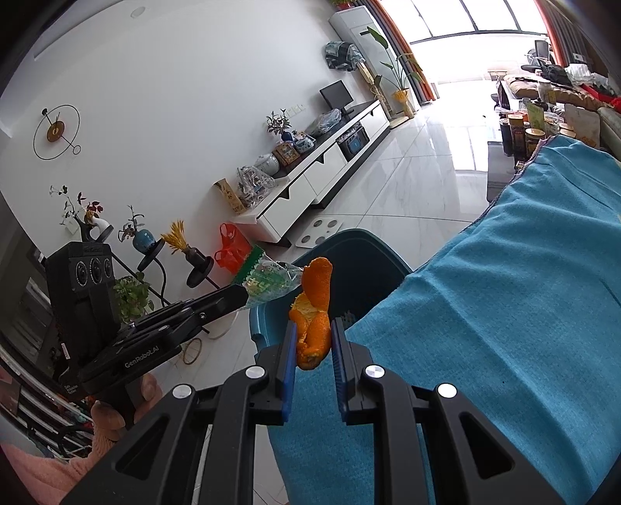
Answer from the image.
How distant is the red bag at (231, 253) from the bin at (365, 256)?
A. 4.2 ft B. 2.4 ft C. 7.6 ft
A

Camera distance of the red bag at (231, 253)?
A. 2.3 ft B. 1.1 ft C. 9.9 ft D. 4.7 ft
D

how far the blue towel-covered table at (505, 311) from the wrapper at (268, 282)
0.5 ft

